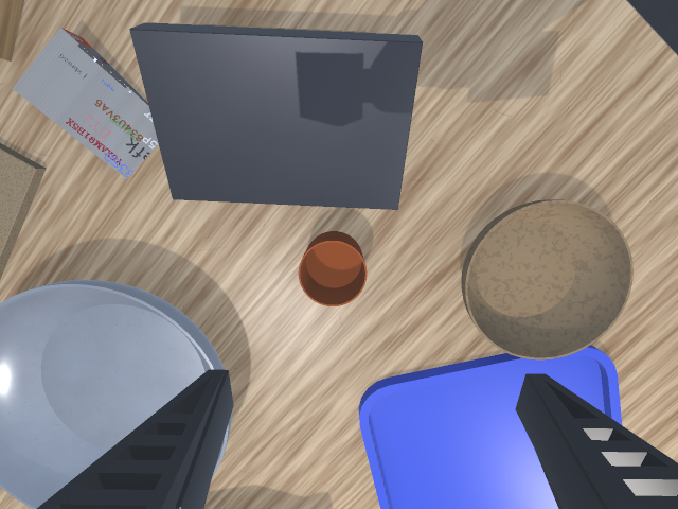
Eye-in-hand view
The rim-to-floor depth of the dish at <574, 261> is 3.6 cm.
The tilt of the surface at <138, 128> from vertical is 75 deg.
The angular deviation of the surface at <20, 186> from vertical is 89 deg.
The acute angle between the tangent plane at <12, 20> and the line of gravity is 0 deg.
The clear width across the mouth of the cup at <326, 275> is 4.6 cm.
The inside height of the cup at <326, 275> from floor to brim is 3.9 cm.
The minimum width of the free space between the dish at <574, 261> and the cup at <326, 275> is 7.0 cm.
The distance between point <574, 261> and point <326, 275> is 19.6 cm.
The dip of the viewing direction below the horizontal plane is 77 deg.
